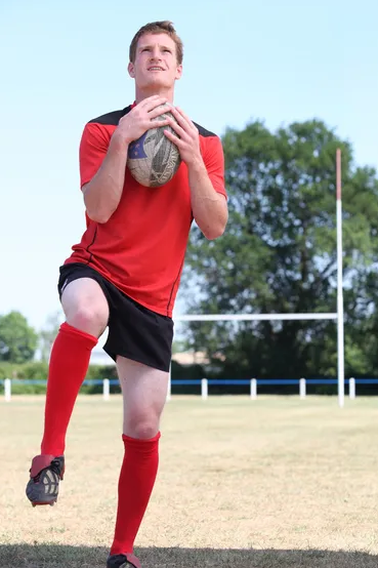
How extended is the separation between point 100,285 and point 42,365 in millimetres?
38591

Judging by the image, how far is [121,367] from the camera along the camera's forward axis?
3.56 meters

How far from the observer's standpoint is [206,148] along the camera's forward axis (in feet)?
12.4

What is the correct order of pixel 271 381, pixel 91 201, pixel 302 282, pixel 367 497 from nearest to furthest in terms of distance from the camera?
pixel 91 201, pixel 367 497, pixel 271 381, pixel 302 282

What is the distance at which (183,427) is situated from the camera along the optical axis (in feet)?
54.0

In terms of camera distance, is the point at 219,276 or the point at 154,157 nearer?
the point at 154,157

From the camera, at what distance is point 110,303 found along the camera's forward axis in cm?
345

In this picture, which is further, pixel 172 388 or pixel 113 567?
pixel 172 388

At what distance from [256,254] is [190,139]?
38618mm

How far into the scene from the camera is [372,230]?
44459 mm

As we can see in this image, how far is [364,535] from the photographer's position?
5.09 m

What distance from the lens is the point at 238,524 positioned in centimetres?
556

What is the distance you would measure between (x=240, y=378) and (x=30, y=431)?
1021 inches

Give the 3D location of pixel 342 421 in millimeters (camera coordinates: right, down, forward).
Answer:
(3126, 2803, 17876)

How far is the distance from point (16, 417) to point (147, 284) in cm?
1692

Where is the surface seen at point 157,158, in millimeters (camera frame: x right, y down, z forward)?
(-124, -489, 3431)

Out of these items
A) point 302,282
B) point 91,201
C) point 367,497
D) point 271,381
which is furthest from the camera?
point 302,282

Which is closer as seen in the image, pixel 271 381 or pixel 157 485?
pixel 157 485

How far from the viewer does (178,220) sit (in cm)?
361

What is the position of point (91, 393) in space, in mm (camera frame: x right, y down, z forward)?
(-4295, 4815, 38783)

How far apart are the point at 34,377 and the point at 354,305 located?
1536 centimetres

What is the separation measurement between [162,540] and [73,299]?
2.10m

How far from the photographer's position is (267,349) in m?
41.1
